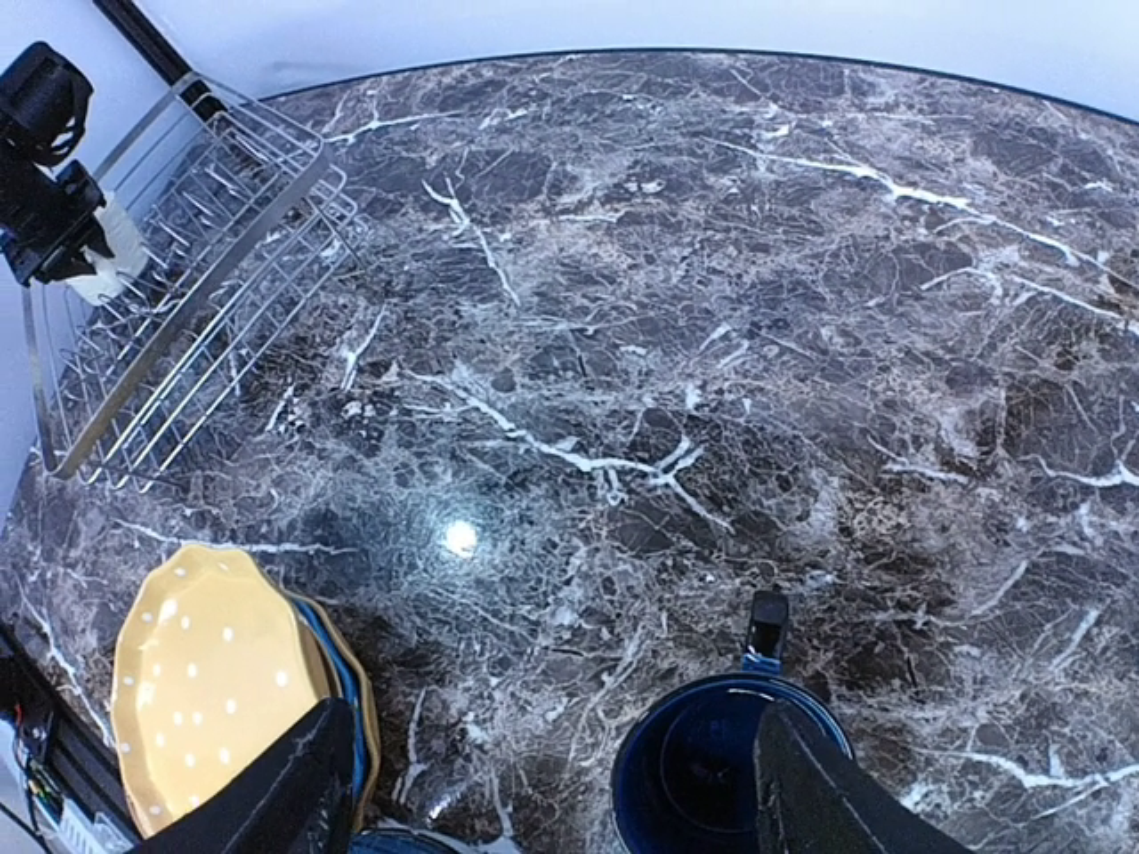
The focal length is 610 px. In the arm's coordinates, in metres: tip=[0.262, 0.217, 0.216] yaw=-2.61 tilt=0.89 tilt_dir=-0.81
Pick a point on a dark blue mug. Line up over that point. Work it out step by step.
Dark blue mug: at (686, 760)
Where the gripper would land: (650, 706)
Gap right in the picture ≈ 0.007 m
Gap up in the picture ≈ -0.031 m
Picture right, in the arm's axes = (cos(yaw), sin(yaw)) = (cos(-2.61), sin(-2.61)) = (-0.862, -0.507)
Picture up, in the arm's axes = (-sin(yaw), cos(yaw)) = (0.507, -0.862)
Move = gap right × picture right + gap up × picture up = 0.007 × (-0.862, -0.507) + (-0.031) × (0.507, -0.862) = (-0.022, 0.023) m
Goal = tip + move = (0.262, 0.217) + (-0.022, 0.023) = (0.240, 0.240) m
Distance to move = √((-0.022)² + 0.023²) = 0.032 m
Lined up before the move (within 0.02 m)? 0.032 ≥ 0.02, so no
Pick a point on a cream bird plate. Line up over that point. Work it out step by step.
Cream bird plate: at (219, 666)
Where the gripper would land: (650, 706)
Gap right in the picture ≈ -0.235 m
Gap up in the picture ≈ 0.006 m
Picture right, in the arm's axes = (cos(yaw), sin(yaw)) = (cos(-2.61), sin(-2.61)) = (-0.862, -0.507)
Picture up, in the arm's axes = (-sin(yaw), cos(yaw)) = (0.507, -0.862)
Move = gap right × picture right + gap up × picture up = -0.235 × (-0.862, -0.507) + 0.006 × (0.507, -0.862) = (0.206, 0.114) m
Goal = tip + move = (0.262, 0.217) + (0.206, 0.114) = (0.468, 0.331) m
Distance to move = √(0.206² + 0.114²) = 0.235 m
Lined up before the move (within 0.02 m)? 0.235 ≥ 0.02, so no
